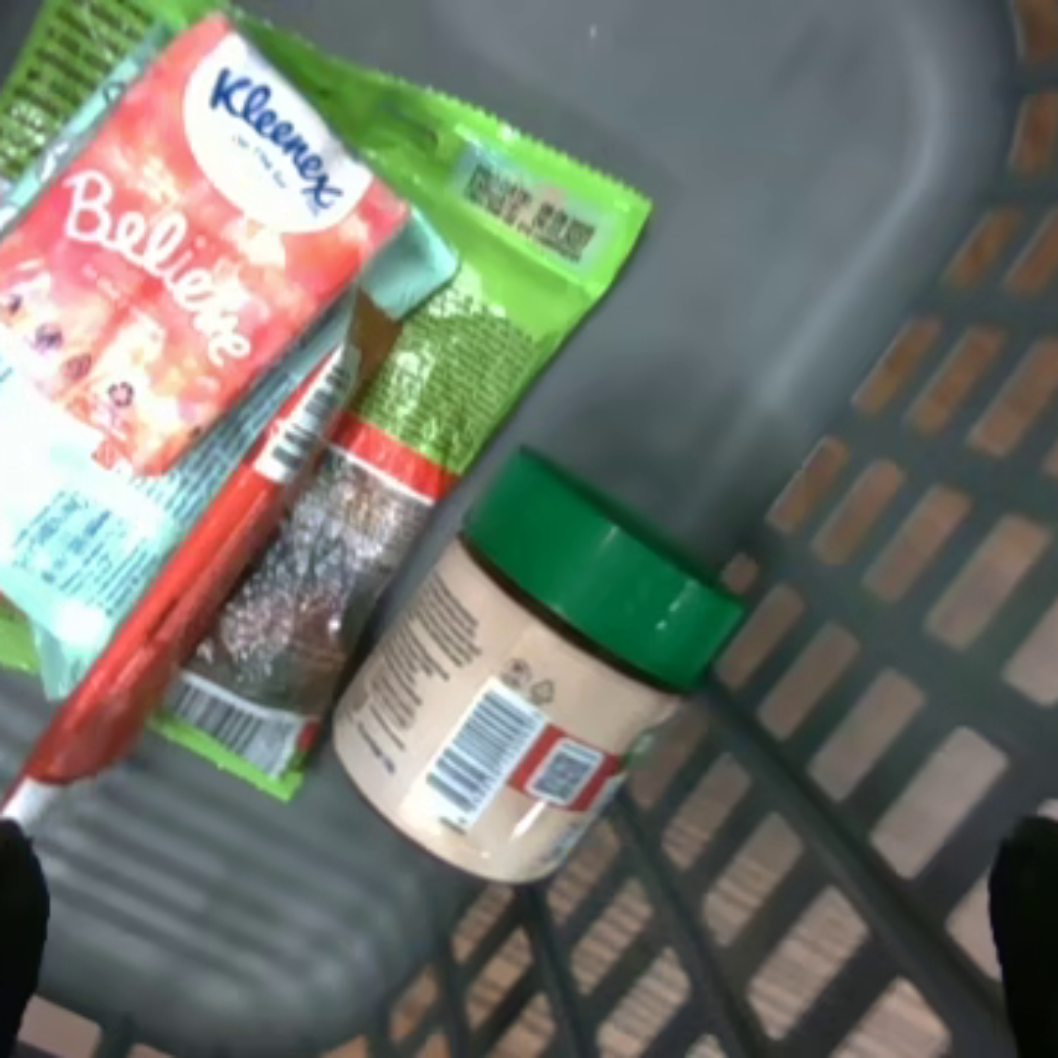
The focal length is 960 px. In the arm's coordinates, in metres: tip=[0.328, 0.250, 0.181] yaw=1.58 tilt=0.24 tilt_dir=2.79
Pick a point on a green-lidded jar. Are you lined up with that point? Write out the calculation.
Green-lidded jar: at (562, 630)
Where the gripper would land: (473, 569)
Error right in the picture ≈ 0.017 m
Error up in the picture ≈ -0.009 m
Picture right, in the arm's axes = (cos(yaw), sin(yaw)) = (cos(1.58), sin(1.58)) = (-0.009, 1.000)
Picture up, in the arm's axes = (-sin(yaw), cos(yaw)) = (-1.000, -0.009)
Move = error right × picture right + error up × picture up = 0.017 × (-0.009, 1.000) + (-0.009) × (-1.000, -0.009) = (0.009, 0.017) m
New position = tip + move = (0.328, 0.250) + (0.009, 0.017) = (0.337, 0.267) m
Distance to move = √(0.009² + 0.017²) = 0.019 m
Lined up (within 0.02 m)? 0.019 < 0.02, so yes
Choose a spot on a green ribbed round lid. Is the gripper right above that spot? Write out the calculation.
Green ribbed round lid: at (574, 548)
Where the gripper would land: (473, 569)
Error right in the picture ≈ 0.020 m
Error up in the picture ≈ 0.007 m
Picture right, in the arm's axes = (cos(yaw), sin(yaw)) = (cos(1.58), sin(1.58)) = (-0.009, 1.000)
Picture up, in the arm's axes = (-sin(yaw), cos(yaw)) = (-1.000, -0.009)
Move = error right × picture right + error up × picture up = 0.020 × (-0.009, 1.000) + 0.007 × (-1.000, -0.009) = (-0.007, 0.020) m
New position = tip + move = (0.328, 0.250) + (-0.007, 0.020) = (0.321, 0.270) m
Distance to move = √((-0.007)² + 0.020²) = 0.021 m
Lined up (within 0.02 m)? 0.021 ≥ 0.02, so no
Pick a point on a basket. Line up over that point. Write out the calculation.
Basket: at (1021, 336)
Where the gripper would land: (473, 569)
Error right in the picture ≈ 0.110 m
Error up in the picture ≈ 0.050 m
Picture right, in the arm's axes = (cos(yaw), sin(yaw)) = (cos(1.58), sin(1.58)) = (-0.009, 1.000)
Picture up, in the arm's axes = (-sin(yaw), cos(yaw)) = (-1.000, -0.009)
Move = error right × picture right + error up × picture up = 0.110 × (-0.009, 1.000) + 0.050 × (-1.000, -0.009) = (-0.051, 0.110) m
New position = tip + move = (0.328, 0.250) + (-0.051, 0.110) = (0.277, 0.360) m
Distance to move = √((-0.051)² + 0.110²) = 0.121 m
Lined up before the move (within 0.02 m)? 0.121 ≥ 0.02, so no
